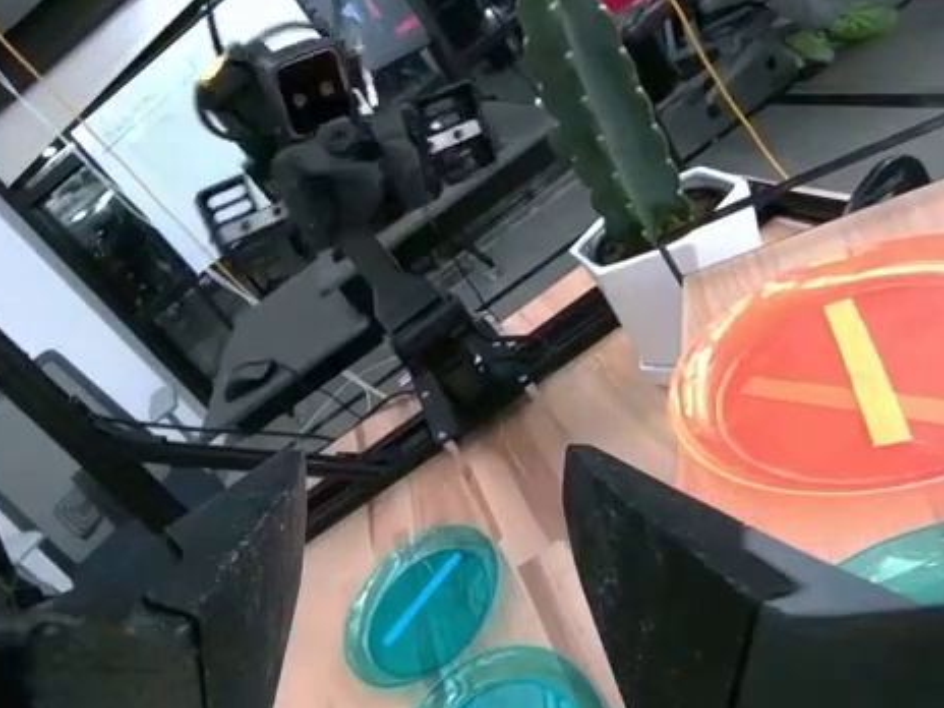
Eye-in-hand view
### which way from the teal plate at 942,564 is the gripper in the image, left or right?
Left

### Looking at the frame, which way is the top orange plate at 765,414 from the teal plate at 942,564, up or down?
Up

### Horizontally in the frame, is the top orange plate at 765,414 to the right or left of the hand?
Right

